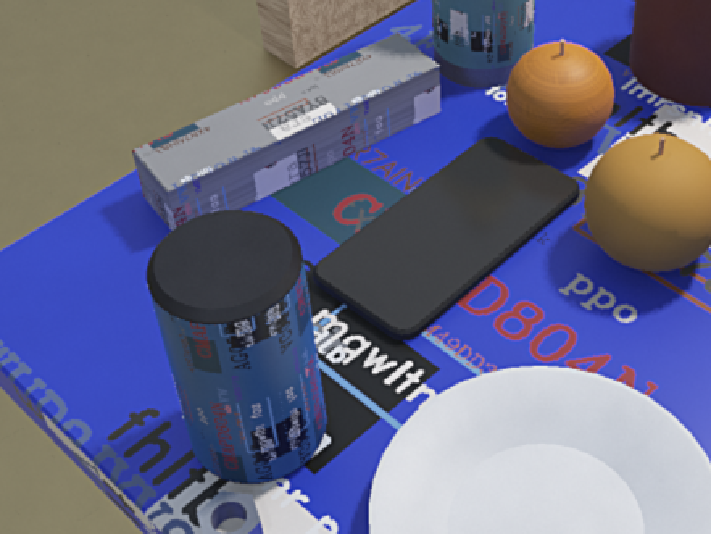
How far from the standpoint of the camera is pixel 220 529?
565 mm

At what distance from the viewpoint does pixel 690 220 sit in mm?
606

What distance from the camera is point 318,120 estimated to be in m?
0.705

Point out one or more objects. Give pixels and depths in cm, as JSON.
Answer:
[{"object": "box", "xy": [289, 131], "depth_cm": 69.9}, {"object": "can", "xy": [241, 342], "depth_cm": 50.3}]

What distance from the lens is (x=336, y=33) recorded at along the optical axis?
7.366 ft

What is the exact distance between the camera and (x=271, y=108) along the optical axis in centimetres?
71.5

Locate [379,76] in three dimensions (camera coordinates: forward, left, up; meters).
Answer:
(0.730, -0.015, 0.116)

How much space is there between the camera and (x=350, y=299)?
646mm

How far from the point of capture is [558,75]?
688mm

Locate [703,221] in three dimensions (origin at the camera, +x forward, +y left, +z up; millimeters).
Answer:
(610, -179, 23)

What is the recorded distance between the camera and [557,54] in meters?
0.697
